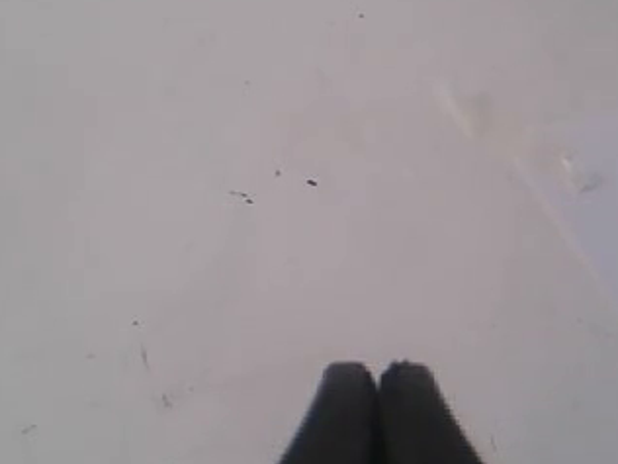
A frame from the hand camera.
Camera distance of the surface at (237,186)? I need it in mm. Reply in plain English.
Depth: 331 mm.
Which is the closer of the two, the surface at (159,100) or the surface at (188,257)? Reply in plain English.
It's the surface at (188,257).
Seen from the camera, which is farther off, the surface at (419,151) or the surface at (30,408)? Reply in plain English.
The farther one is the surface at (419,151).
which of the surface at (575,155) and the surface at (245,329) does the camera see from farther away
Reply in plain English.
the surface at (575,155)
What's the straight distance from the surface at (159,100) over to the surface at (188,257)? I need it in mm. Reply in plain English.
About 79 mm apart.
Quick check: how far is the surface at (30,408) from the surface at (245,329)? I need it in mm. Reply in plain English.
They're about 63 mm apart.
